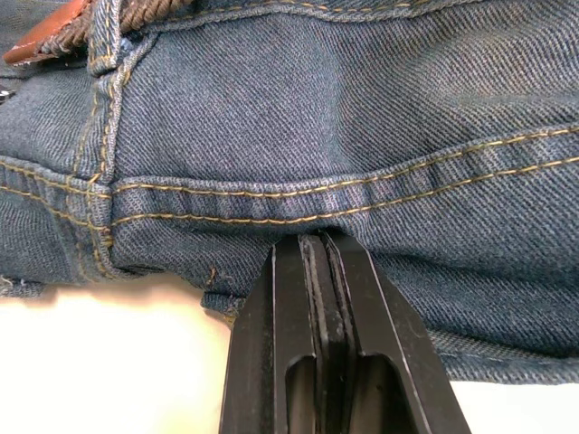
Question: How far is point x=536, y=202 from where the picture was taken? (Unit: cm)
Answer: 7.2

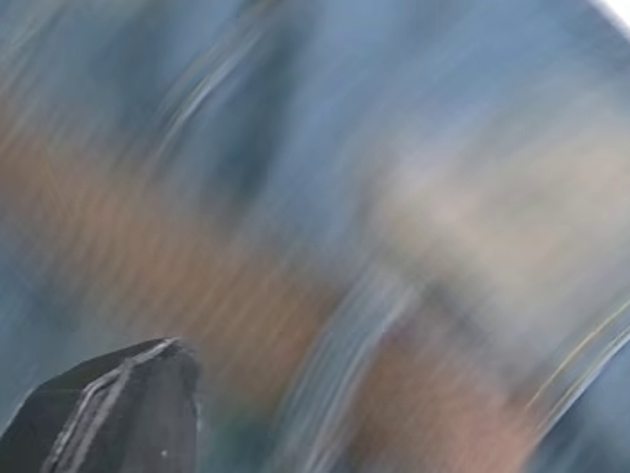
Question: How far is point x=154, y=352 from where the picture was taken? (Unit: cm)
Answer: 8.9

